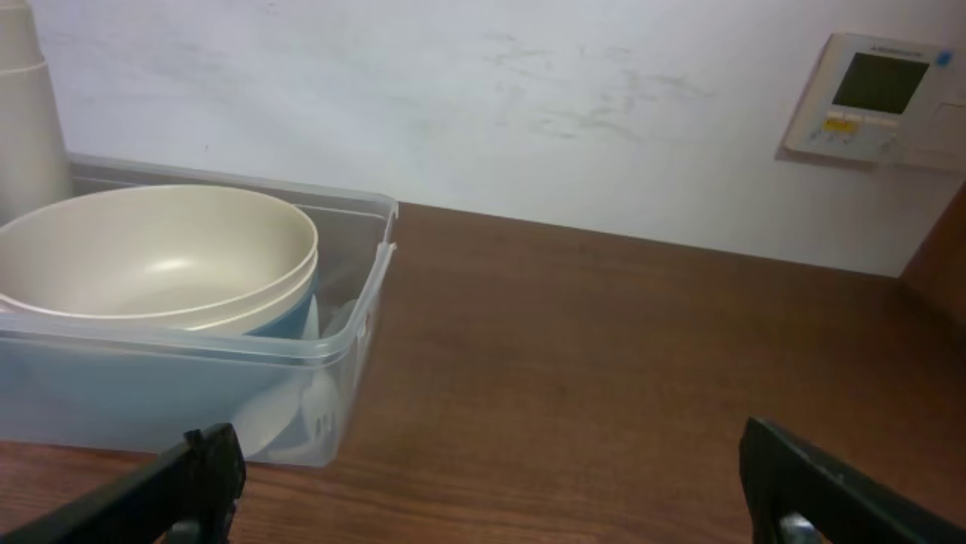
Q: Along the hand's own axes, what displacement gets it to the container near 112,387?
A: Left 0.176 m / down 0.076 m / forward 0.115 m.
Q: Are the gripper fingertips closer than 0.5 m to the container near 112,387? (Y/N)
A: Y.
